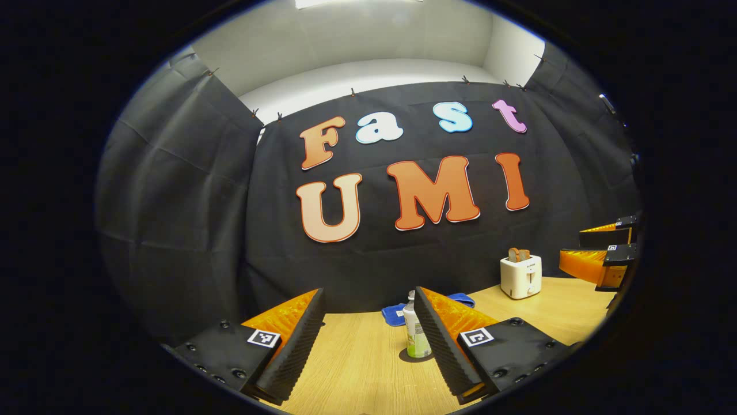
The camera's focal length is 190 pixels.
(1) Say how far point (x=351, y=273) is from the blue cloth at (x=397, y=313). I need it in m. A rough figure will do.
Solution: 0.24
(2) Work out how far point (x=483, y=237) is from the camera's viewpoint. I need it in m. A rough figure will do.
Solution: 0.62
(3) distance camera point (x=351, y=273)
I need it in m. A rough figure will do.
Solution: 0.63
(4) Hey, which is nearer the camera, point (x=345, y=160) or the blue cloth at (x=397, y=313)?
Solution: blue cloth at (x=397, y=313)
